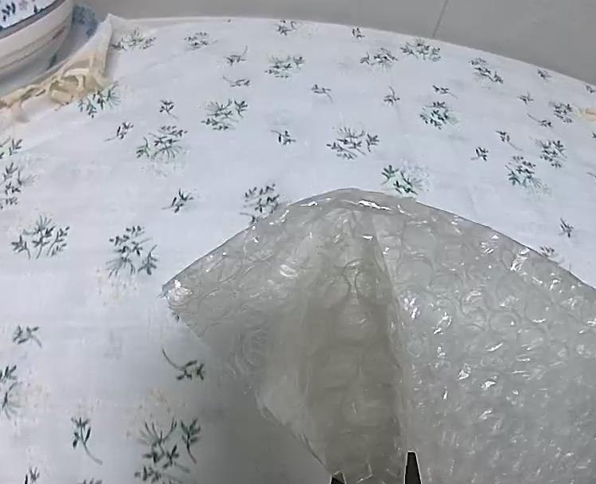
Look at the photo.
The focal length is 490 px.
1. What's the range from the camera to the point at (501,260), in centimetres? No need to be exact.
~14 cm
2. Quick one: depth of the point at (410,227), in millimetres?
~148 mm
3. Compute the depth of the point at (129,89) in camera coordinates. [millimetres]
~437 mm
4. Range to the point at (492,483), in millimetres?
~116 mm
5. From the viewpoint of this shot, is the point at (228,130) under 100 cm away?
Yes
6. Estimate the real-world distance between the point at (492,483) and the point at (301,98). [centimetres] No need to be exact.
~39 cm
